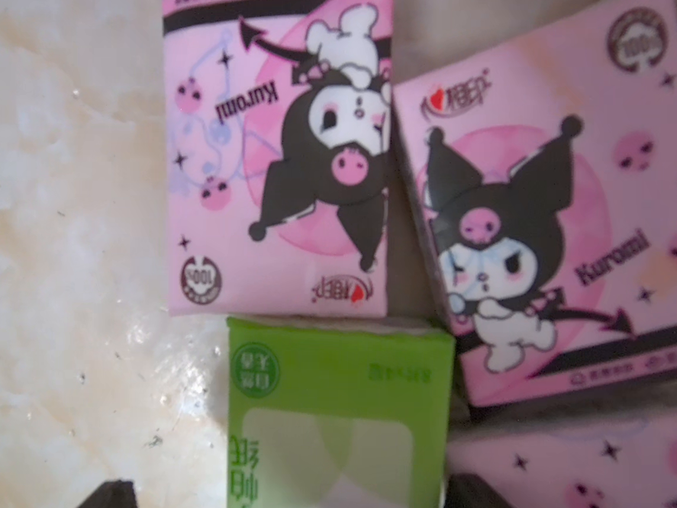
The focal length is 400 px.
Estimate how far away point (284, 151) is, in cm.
8.7
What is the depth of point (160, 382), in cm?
12.5
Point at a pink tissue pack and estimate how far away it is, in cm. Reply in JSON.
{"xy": [560, 184], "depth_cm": 7.9}
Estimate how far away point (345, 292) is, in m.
0.089
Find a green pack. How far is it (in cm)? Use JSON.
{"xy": [338, 396], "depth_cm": 9.0}
